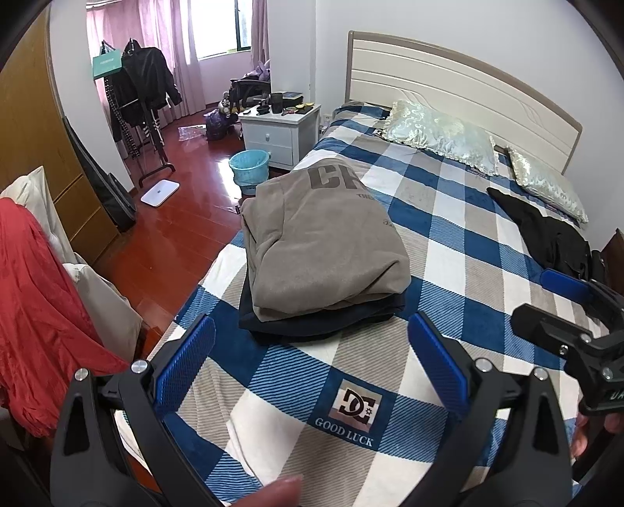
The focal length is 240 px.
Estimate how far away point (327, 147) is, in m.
1.04
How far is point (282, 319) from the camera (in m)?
0.37
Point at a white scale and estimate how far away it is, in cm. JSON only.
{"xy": [160, 192], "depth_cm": 166.2}
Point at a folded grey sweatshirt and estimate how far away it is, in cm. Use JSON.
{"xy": [320, 242], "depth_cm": 35.8}
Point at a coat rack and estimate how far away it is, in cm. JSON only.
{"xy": [144, 112], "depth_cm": 138.4}
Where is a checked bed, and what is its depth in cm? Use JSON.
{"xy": [460, 249], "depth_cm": 69.3}
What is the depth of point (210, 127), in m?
2.13
